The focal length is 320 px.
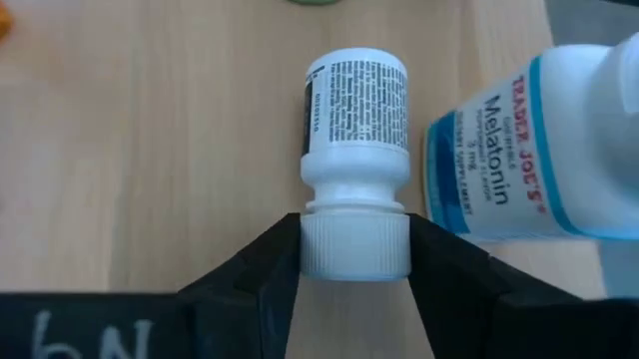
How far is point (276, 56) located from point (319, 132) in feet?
0.15

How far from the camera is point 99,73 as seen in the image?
0.24m

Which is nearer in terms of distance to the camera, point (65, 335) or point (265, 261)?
point (65, 335)

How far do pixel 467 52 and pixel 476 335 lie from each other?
12.1 centimetres

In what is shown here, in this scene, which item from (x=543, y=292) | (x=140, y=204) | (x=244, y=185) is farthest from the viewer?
(x=140, y=204)

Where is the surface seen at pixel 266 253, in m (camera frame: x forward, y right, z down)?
(0.077, -0.012, 0.018)

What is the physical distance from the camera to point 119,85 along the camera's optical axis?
24.6 centimetres

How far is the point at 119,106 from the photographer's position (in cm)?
24.2

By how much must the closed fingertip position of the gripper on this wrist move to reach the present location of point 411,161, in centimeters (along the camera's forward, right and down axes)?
(1.5, 2.7, -2.5)

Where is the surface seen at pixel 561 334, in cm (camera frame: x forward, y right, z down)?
(4.2, 3.3, 2.1)

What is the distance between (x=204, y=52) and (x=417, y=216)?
0.09 meters

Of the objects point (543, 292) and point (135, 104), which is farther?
point (135, 104)

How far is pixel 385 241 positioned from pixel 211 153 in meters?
0.06

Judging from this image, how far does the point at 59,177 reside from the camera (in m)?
0.22

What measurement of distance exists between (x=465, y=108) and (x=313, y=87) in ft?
0.17

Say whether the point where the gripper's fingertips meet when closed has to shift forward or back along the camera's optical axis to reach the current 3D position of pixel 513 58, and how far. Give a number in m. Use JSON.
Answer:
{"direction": "forward", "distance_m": 0.035}

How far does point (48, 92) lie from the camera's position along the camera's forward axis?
0.23m

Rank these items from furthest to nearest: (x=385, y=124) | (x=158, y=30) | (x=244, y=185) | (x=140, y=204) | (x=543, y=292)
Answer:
(x=158, y=30)
(x=140, y=204)
(x=244, y=185)
(x=385, y=124)
(x=543, y=292)

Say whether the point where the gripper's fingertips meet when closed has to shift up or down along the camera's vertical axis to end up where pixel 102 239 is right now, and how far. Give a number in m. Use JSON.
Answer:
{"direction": "down", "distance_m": 0.024}

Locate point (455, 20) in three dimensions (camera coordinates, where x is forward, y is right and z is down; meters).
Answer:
(0.143, 0.063, -0.071)

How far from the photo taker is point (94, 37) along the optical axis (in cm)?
25.0

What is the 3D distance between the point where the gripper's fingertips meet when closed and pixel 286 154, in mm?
34

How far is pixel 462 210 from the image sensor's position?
10.2 centimetres

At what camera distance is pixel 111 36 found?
0.25m

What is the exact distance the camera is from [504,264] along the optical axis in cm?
6.9

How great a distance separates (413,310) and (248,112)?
0.293 feet

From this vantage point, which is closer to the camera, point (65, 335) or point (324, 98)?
point (65, 335)
